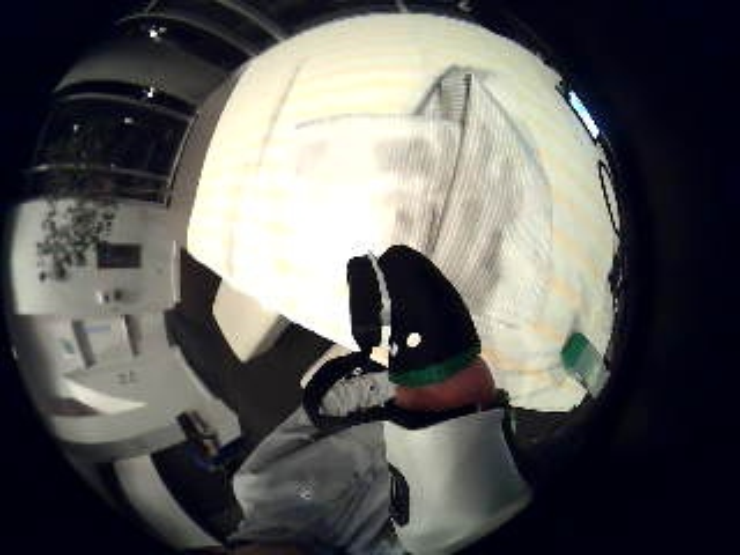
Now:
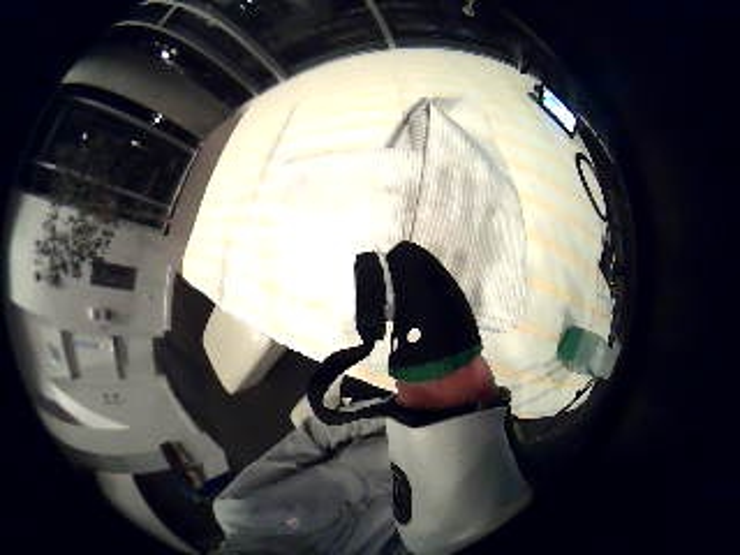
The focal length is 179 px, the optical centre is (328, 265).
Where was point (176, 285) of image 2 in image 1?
[183, 257]
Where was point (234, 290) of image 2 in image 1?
[242, 265]
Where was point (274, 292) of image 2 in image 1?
[285, 269]
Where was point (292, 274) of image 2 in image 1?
[304, 250]
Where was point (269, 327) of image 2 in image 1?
[280, 305]
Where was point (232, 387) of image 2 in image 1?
[244, 355]
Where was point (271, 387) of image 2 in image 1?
[281, 351]
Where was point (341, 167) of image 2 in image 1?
[361, 135]
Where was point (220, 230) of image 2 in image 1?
[224, 201]
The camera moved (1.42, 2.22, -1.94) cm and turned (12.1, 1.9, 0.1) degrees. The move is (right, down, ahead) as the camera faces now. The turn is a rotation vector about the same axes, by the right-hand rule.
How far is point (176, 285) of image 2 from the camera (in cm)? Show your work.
Match in image 1: (183, 257)
Lens distortion: too large to triangulate
Depth ≈ 191.0 cm
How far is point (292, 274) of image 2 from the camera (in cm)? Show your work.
Match in image 1: (304, 250)
Lens distortion: small
Corrected for the turn = (304, 250) rotated by (-12.1, -1.9, -0.1) degrees = (298, 288)
Disparity in y = 288 - 274 = 14 px
Pixels from centre = 288 - 265 = 23 px
Depth = (focal length × move down - pixels from centre × move ahead) / disparity = (179 × 2.22 - 23 × (-1.94)) / 14 = (397.38 - (-44.62)) / 14 = 442 / 14 = 31.6 cm
